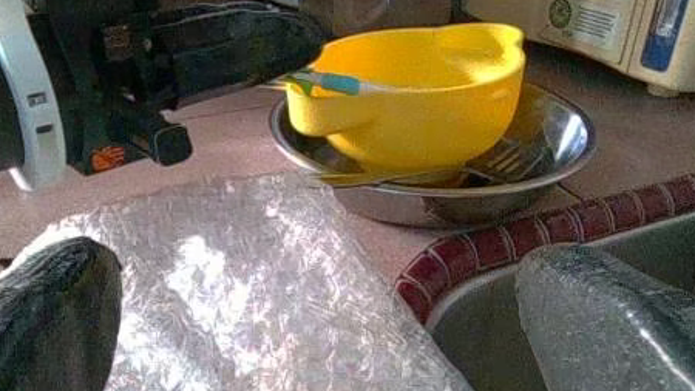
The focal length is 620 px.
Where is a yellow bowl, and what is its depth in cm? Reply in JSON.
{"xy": [459, 71], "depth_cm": 33.6}
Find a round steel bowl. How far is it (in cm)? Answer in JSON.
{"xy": [549, 118], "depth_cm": 32.1}
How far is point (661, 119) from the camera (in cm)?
36.7
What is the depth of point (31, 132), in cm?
18.4
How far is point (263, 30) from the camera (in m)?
0.227
